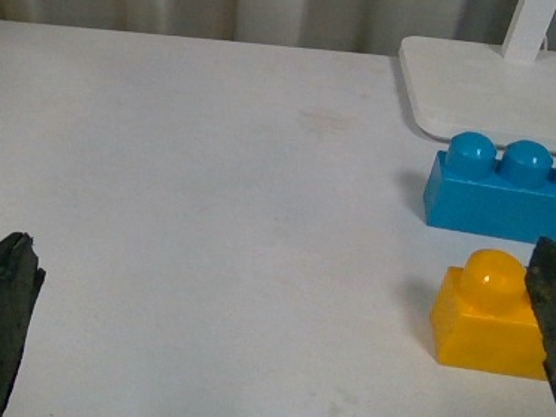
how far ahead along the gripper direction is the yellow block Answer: Around 114 mm.
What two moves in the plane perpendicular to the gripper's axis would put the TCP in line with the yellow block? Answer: 110 mm to the right, 136 mm down.
